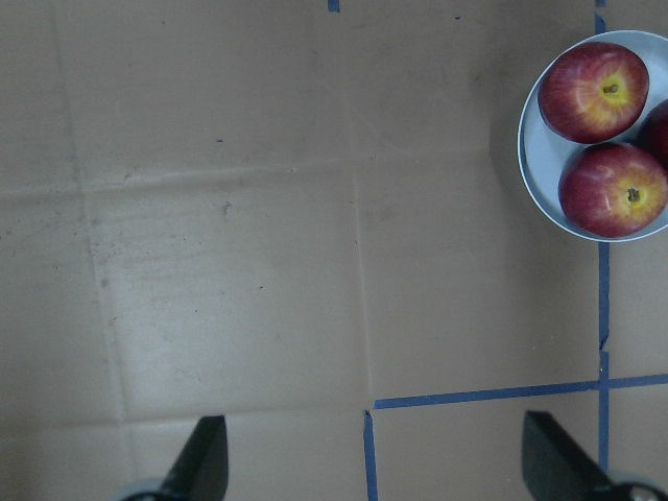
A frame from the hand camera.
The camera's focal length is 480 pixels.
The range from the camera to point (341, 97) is 43.5 cm.
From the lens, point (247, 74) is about 43.2 cm away.
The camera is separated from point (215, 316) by 46.1 cm.
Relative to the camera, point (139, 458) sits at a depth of 47.8 cm.
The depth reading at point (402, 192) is 44.7 cm.
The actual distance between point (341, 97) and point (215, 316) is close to 23.5 cm.
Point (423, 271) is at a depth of 45.7 cm.
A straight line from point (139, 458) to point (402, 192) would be 36.5 cm long.
